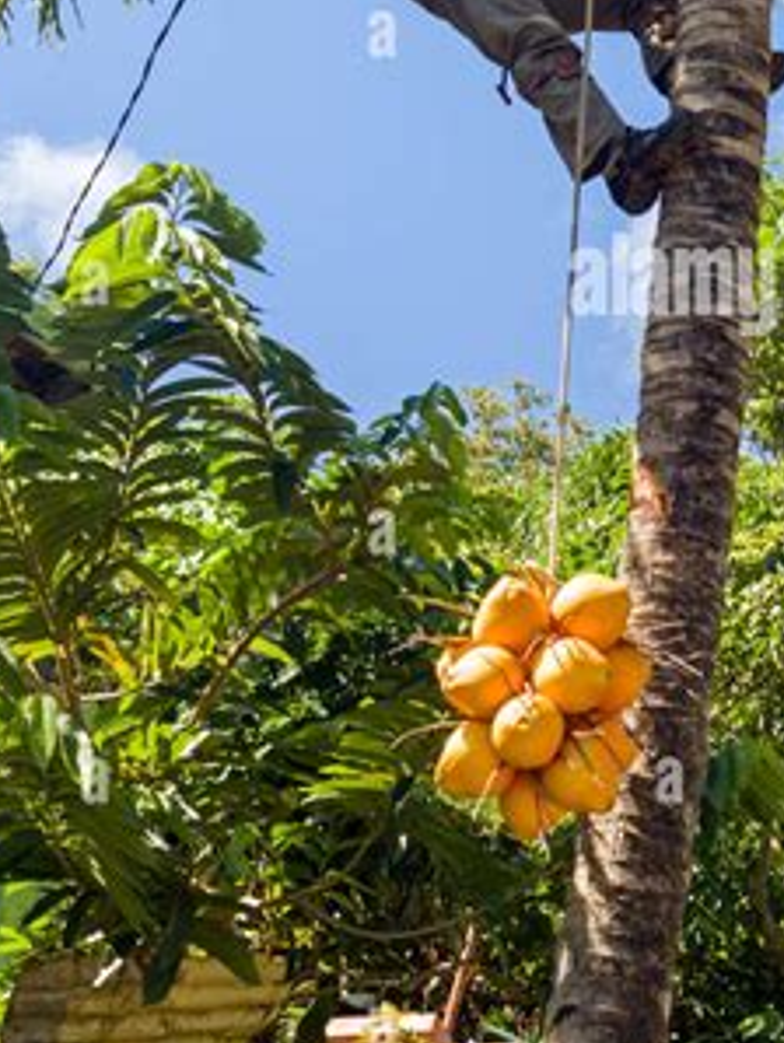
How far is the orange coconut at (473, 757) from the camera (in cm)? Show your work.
Opposite edges: (467, 720), (467, 802)
Actual size ≈ 12.8 cm
Size in pixels = 802 − 720 = 82 px
Focal length ≈ 2660 px
Depth = focal length × actual size / size in pixels = 2660 × 12.8 / 82 = 415.2 cm
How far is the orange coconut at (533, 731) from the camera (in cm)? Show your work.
Opposite edges: (526, 688), (526, 774)
Actual size ≈ 13.4 cm
Size in pixels = 774 − 688 = 86 px
Depth = focal length × actual size / size in pixels = 2660 × 13.4 / 86 = 414.5 cm
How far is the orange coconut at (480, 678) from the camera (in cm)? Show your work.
Opposite edges: (438, 681), (523, 681)
Actual size ≈ 13.5 cm
Size in pixels = 523 − 438 = 85 px
Depth = focal length × actual size / size in pixels = 2660 × 13.5 / 85 = 422.5 cm
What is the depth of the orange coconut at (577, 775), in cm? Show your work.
Opposite edges: (580, 732), (580, 818)
Actual size ≈ 13.6 cm
Size in pixels = 818 − 732 = 86 px
Depth = focal length × actual size / size in pixels = 2660 × 13.6 / 86 = 420.7 cm
